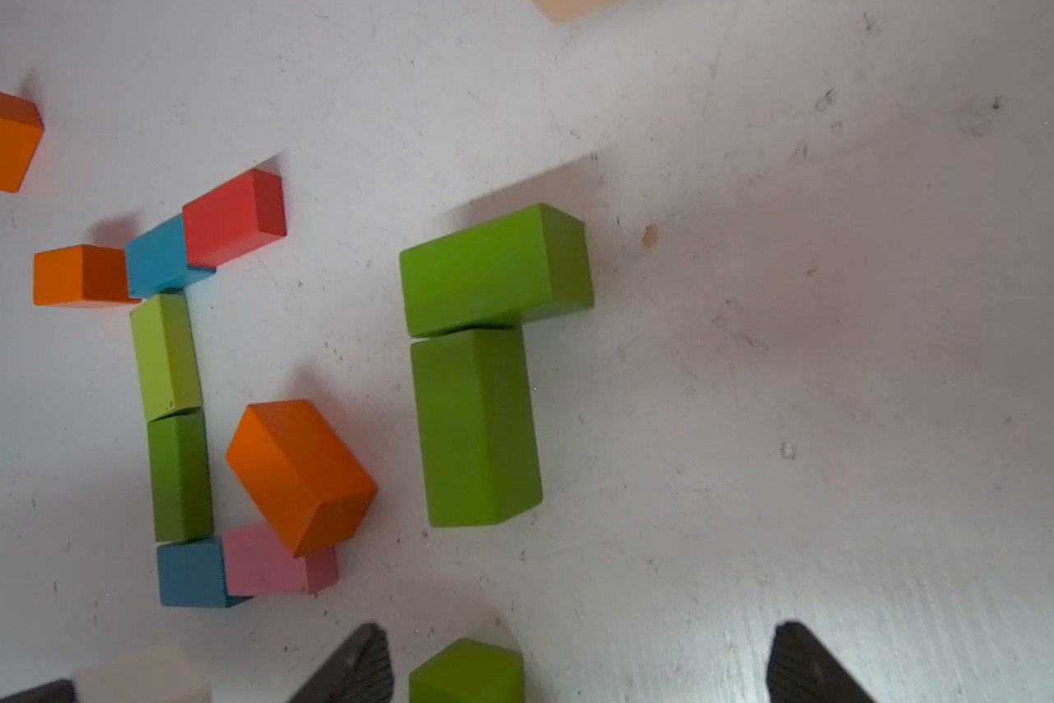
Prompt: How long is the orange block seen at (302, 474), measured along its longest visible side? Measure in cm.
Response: It comes to about 6.8 centimeters.

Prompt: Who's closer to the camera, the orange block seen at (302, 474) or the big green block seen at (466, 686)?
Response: Pretty sure it's the big green block.

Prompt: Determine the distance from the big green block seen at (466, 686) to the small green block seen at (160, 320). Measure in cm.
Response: Around 25.0 centimeters, point to point.

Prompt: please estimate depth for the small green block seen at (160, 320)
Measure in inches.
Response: I'd say 11.8 inches.

